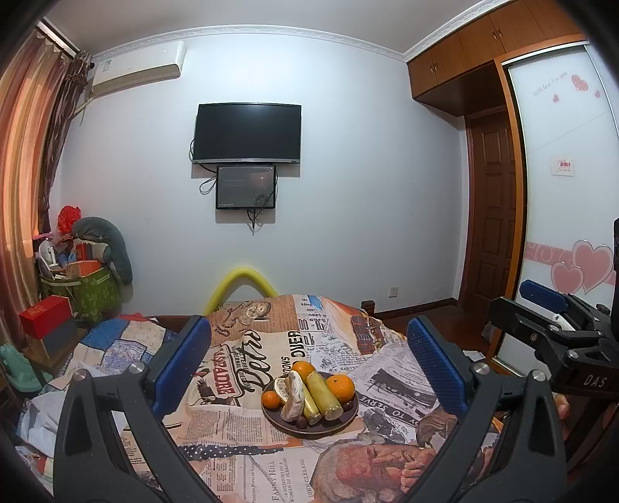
the small mandarin at (271, 399)/the bedspread at (391, 372) closer to camera: the small mandarin
the peeled citrus at (292, 391) distance to camera: 0.37 m
real distance the dark round plate at (329, 426) to the bedspread at (391, 372): 0.24 m
farther of the large orange at (341, 388) and the dark round plate at (329, 426): the large orange
